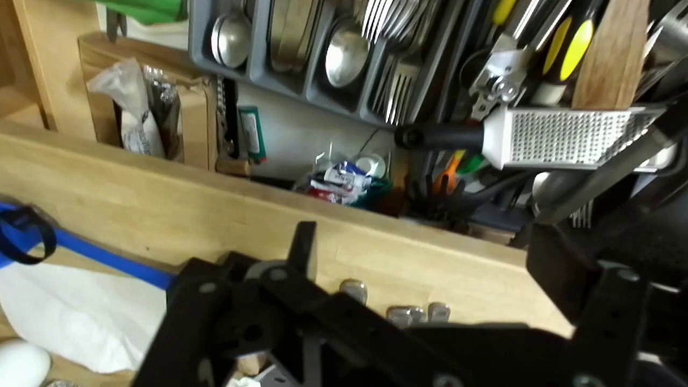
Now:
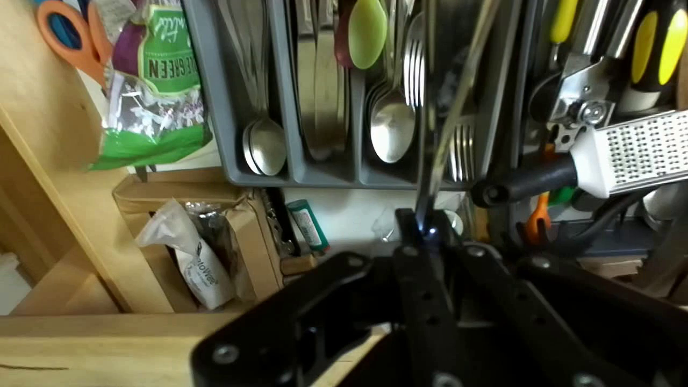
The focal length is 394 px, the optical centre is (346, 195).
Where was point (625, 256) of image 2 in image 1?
[506, 231]
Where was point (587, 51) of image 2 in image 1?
[515, 36]
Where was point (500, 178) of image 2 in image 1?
[421, 126]
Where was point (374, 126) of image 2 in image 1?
[331, 47]
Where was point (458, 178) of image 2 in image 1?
[389, 121]
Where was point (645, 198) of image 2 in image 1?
[534, 183]
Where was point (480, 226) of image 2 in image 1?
[398, 176]
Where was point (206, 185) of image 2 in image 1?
[169, 64]
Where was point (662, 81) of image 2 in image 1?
[562, 78]
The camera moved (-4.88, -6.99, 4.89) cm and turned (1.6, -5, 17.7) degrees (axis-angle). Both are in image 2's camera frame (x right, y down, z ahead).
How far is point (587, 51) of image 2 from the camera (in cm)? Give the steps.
In image 1: (515, 36)
Lens distortion: small
Corrected for the turn = (515, 36) rotated by (-1.6, 5, -17.7) degrees = (497, -7)
Shift in x = 497 - 587 = -90 px
Pixels from centre = 497 - 346 = 151 px
Depth = (focal length × move right - pixels from centre × move ahead) / shift = (394 × (-4.88) - 151 × 4.89) / (-90) = (-1922.72 - 738.39) / (-90) = -2661.11 / (-90) = 29.6 cm
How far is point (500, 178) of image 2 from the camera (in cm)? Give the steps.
In image 1: (421, 126)
Lens distortion: small
Corrected for the turn = (421, 126) rotated by (-1.6, 5, -17.7) degrees = (433, 111)
Shift in x = 433 - 500 = -67 px
Pixels from centre = 433 - 346 = 87 px
Depth = (focal length × move right - pixels from centre × move ahead) / shift = (394 × (-4.88) - 87 × 4.89) / (-67) = (-1922.72 - 425.43) / (-67) = -2348.15 / (-67) = 35.0 cm
